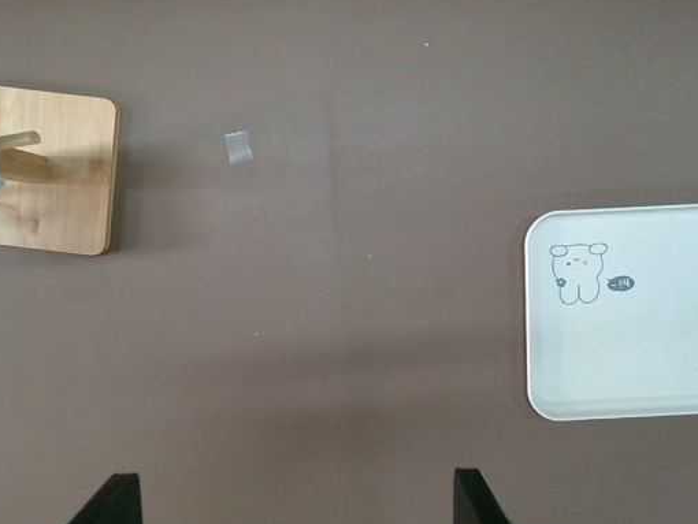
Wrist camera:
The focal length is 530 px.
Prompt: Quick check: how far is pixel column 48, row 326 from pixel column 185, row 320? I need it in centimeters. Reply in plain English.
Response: 14.7 cm or so.

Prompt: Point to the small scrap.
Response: column 240, row 148

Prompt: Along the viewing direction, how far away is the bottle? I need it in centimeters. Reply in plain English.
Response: There isn't a bottle in this view.

